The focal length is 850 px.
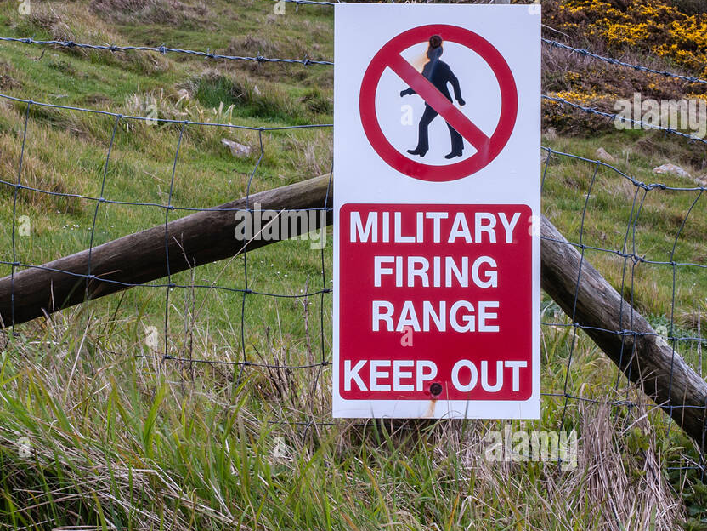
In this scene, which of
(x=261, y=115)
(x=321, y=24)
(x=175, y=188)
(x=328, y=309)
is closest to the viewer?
(x=328, y=309)

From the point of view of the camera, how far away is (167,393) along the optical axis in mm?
2683

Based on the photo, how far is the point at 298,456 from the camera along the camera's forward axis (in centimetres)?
245

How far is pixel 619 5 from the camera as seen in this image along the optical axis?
18.4m

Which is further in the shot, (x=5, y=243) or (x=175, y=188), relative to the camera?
(x=175, y=188)

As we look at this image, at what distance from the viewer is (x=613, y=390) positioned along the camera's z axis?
3.13 meters

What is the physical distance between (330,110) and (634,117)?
5440mm

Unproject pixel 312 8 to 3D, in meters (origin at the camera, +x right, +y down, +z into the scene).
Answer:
(-0.90, -5.56, 18.40)

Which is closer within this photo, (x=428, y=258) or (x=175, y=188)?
(x=428, y=258)

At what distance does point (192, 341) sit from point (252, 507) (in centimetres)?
90

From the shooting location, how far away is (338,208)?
101 inches

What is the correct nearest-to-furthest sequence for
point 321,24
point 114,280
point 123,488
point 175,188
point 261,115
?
point 123,488, point 114,280, point 175,188, point 261,115, point 321,24

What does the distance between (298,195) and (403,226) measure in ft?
1.18

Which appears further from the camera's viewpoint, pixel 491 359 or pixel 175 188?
pixel 175 188

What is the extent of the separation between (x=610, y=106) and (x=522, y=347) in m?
12.2

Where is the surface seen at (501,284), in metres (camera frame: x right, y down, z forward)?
(0.44, 0.06, 2.61)

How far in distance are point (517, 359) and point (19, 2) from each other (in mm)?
13692

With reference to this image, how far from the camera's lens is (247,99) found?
35.7 ft

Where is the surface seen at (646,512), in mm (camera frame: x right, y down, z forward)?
(881, 747, 2654)

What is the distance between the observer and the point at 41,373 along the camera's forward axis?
2650mm

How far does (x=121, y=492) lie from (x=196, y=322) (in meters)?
1.20

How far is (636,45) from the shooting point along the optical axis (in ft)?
55.9

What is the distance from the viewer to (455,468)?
259 cm
